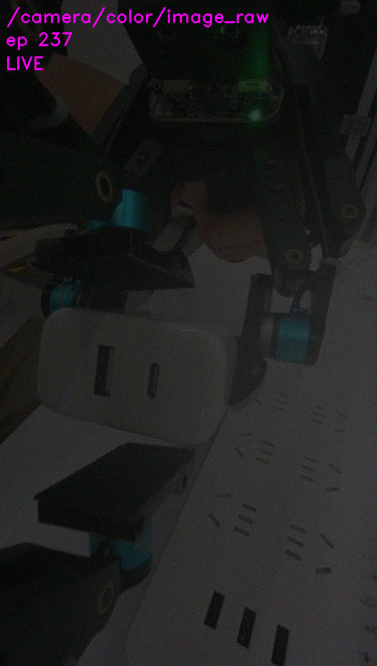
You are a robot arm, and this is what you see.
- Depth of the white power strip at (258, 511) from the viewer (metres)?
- approx. 0.174 meters
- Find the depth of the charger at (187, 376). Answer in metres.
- approx. 0.063 meters
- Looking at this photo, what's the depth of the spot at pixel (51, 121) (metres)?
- approx. 0.072 meters
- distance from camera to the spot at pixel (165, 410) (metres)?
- approx. 0.063 meters
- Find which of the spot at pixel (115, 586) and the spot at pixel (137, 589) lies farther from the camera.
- the spot at pixel (137, 589)
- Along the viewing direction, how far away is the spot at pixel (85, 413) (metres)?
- approx. 0.068 meters
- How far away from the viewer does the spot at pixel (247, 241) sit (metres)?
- approx. 0.169 meters
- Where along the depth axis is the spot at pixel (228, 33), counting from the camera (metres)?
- approx. 0.082 meters
